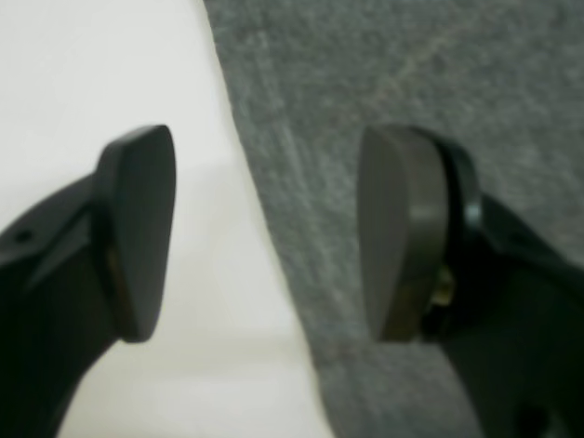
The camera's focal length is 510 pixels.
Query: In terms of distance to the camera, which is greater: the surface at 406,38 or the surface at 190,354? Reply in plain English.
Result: The more distant is the surface at 190,354.
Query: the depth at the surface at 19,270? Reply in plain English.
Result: That's 7.2 cm.
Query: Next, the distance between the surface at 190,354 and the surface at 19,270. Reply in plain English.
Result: roughly 19.4 cm
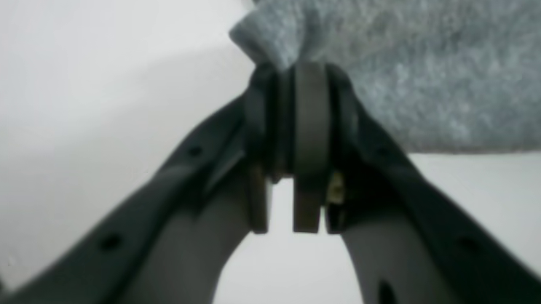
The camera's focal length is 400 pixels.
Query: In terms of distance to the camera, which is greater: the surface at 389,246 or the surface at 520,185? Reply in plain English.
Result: The more distant is the surface at 520,185.
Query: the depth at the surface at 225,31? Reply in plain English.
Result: That's 18.6 cm.
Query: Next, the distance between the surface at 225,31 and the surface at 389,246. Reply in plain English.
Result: roughly 14.1 cm
